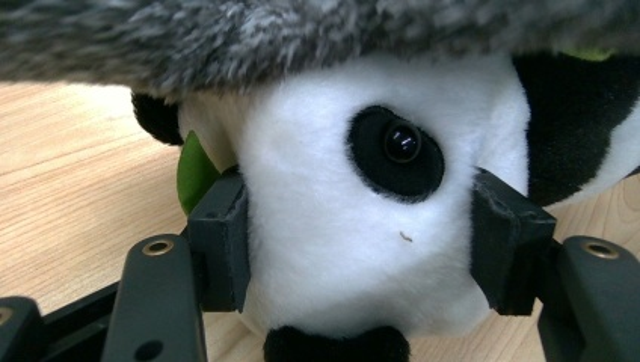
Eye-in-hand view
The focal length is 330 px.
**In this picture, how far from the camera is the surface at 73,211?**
14.5 centimeters.

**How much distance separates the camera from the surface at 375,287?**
7.6 centimeters.

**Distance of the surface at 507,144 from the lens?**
8.6 centimeters.

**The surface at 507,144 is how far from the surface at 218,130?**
8.0 centimeters.

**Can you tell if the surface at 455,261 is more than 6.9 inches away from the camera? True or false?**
False.

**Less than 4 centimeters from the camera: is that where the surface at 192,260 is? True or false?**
False.

